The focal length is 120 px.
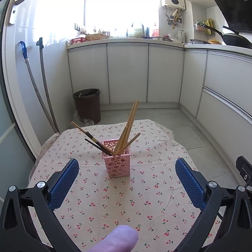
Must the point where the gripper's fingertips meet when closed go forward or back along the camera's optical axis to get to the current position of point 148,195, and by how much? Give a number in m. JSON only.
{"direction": "forward", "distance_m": 0.163}

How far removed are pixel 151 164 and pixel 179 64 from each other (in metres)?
1.141

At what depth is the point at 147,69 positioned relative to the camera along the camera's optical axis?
1.093 meters

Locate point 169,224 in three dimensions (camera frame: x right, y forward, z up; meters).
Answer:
(0.108, 0.209, -0.250)

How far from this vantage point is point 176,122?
3.640 feet

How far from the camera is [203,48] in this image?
0.677 m

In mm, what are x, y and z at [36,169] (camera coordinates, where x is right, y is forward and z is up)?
(-350, 348, -171)

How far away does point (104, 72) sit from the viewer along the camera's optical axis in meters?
1.082

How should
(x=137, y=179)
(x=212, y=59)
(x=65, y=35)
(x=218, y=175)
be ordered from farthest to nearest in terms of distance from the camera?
(x=65, y=35) → (x=212, y=59) → (x=218, y=175) → (x=137, y=179)

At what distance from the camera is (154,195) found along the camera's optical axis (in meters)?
0.290

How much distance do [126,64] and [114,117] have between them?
21.40 inches

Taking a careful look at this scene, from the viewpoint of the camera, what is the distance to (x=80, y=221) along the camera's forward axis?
0.717 ft

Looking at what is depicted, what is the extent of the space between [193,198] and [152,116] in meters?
1.174

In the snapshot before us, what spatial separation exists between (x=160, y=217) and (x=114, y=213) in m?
0.119

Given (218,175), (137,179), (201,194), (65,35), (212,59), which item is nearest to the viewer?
(201,194)

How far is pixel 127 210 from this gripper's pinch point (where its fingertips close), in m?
0.225

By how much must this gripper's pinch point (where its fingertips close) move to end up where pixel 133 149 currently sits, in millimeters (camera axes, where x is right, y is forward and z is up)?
(26, 315, -53)

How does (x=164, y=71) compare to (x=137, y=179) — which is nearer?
(x=137, y=179)

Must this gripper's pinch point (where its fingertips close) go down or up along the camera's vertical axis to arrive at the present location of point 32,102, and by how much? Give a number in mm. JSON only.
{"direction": "up", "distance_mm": 174}

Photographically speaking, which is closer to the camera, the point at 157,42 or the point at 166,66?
the point at 157,42

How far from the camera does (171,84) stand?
118.6cm

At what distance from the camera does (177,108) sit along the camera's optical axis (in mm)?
1362

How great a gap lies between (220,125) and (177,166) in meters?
0.844

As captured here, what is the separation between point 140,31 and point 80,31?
808 mm

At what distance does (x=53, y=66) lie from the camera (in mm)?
724

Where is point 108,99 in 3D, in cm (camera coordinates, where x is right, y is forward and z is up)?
(-18.8, 125.3, 27.9)

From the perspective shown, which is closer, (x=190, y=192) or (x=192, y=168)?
(x=190, y=192)
